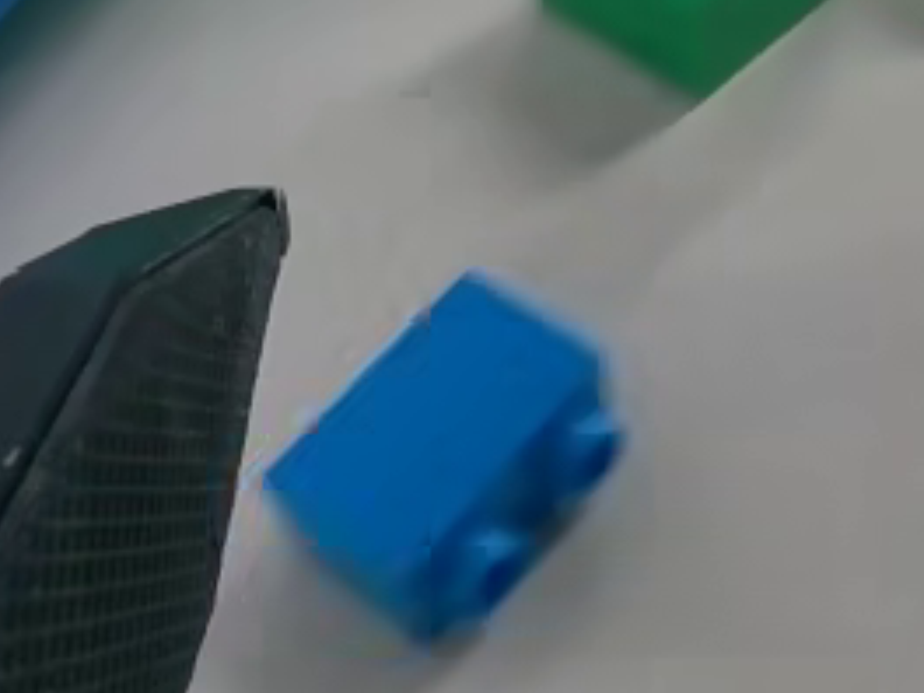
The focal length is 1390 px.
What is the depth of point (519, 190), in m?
0.179
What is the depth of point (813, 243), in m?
0.168
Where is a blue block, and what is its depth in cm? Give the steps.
Location: (446, 453)
Opposite edges: (338, 580), (581, 337)
Size in the image = sqrt((581 - 338)**2 + (580 - 337)**2) = 344 px
Actual size ~ 3.3 cm
Depth = focal length * actual size / size in the image = 1390 * 3.3 / 344 = 13.3 cm
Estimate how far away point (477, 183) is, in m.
0.180
